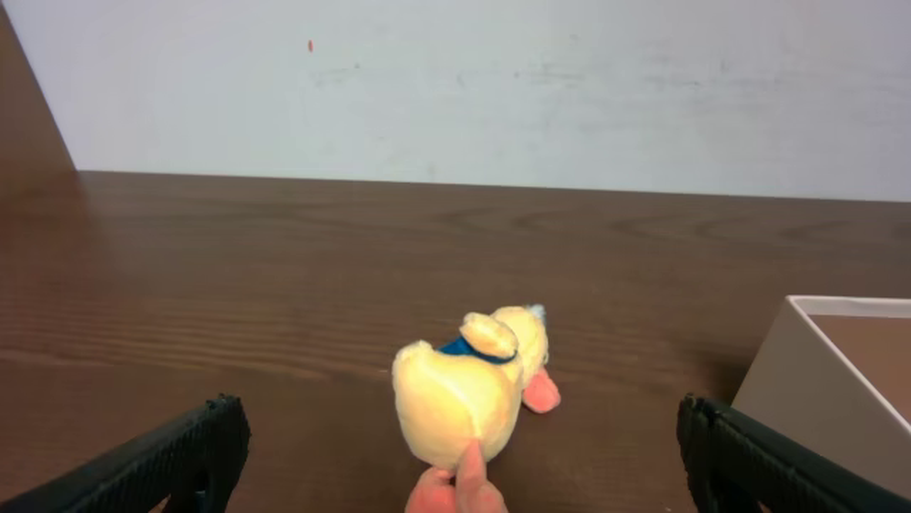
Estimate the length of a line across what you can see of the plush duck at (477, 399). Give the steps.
Physical size ≈ 7.2 cm
Endpoints: (463, 322), (489, 459)
Size in the image = √((489 - 463)² + (459 - 322)²) = 139 px
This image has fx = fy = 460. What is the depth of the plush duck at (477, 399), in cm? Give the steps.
Depth = focal length · physical size / size in the image = 460 · 7.2 / 139 = 23.8 cm
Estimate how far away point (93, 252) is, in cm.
44.9
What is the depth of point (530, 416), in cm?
29.8
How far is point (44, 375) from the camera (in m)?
0.315
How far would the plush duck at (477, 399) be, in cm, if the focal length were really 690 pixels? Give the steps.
Depth = focal length · physical size / size in the image = 690 · 7.2 / 139 = 35.7 cm
